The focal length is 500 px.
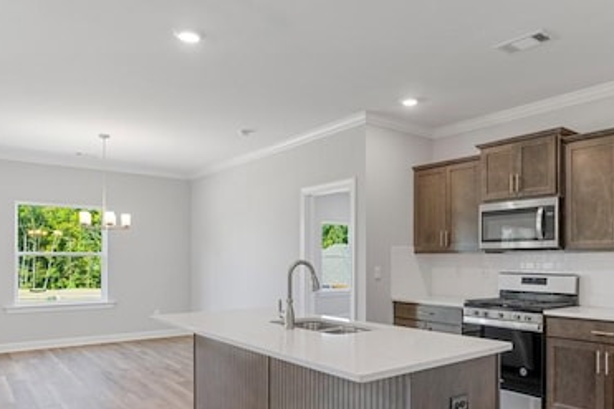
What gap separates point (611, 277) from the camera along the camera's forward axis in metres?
3.77

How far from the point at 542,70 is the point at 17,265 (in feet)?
22.7

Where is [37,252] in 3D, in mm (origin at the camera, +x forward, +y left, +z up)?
(7397, 3758, -713)

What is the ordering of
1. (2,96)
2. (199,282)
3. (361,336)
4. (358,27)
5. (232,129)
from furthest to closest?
(199,282), (232,129), (2,96), (358,27), (361,336)

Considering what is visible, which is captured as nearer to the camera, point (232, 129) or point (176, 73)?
point (176, 73)

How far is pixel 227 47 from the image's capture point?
138 inches

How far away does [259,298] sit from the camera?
21.4 feet

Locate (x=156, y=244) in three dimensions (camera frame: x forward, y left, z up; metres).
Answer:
(8.30, 2.39, -0.67)

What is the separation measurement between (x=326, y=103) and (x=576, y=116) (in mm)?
2139

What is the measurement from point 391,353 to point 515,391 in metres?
2.32

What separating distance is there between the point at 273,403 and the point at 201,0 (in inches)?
87.3

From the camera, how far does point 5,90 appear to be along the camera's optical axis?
15.1 ft

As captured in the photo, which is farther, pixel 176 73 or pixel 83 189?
pixel 83 189

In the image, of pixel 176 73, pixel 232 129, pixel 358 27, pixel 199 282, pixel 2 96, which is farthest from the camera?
pixel 199 282

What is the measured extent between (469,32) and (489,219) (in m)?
1.83

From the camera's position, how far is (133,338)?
7.89 meters

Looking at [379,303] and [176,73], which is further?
[379,303]

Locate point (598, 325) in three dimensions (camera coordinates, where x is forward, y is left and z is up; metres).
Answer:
(3.25, -2.03, -0.84)

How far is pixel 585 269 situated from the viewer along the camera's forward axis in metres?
3.96

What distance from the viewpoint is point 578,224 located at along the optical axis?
3783 mm

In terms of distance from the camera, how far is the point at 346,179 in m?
5.04

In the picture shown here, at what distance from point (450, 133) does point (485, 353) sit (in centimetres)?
353

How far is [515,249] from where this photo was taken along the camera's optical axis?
13.5ft
